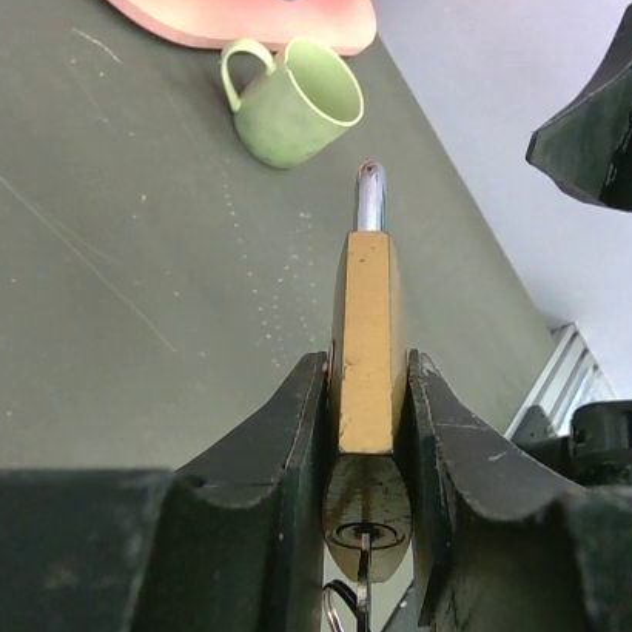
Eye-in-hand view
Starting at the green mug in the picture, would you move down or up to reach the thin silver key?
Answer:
down
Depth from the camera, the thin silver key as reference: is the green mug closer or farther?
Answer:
farther
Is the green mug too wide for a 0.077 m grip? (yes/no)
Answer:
Yes.
